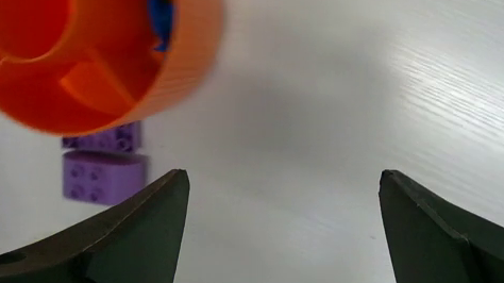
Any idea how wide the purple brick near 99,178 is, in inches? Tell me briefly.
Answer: Maybe 1.4 in.
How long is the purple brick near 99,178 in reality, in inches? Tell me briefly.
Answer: About 2.3 in.
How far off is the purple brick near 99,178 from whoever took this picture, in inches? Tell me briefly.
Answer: 11.9 in.
